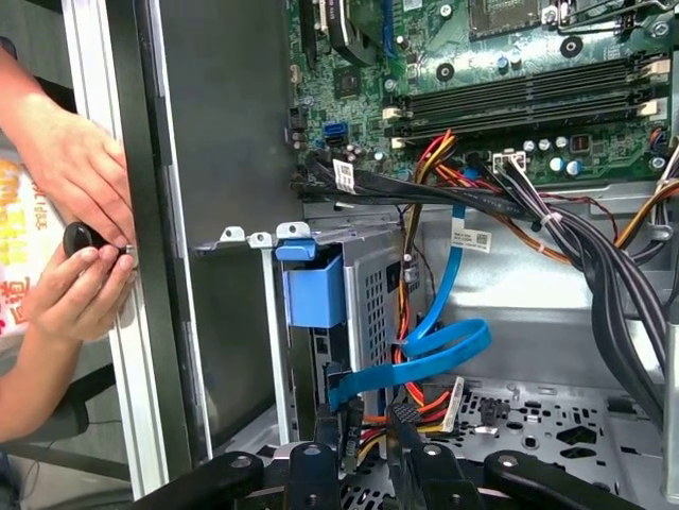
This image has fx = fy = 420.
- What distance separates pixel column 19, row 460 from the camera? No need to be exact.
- The camera is 32 inches from pixel column 19, row 460.
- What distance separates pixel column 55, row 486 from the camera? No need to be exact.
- The camera is 30 inches from pixel column 55, row 486.
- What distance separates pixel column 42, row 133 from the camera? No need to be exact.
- The camera is 17 inches from pixel column 42, row 133.
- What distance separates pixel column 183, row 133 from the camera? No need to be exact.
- The camera is 8 inches from pixel column 183, row 133.
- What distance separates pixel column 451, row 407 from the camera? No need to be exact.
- The camera is 7 inches from pixel column 451, row 407.
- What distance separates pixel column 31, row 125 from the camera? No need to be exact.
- The camera is 17 inches from pixel column 31, row 125.
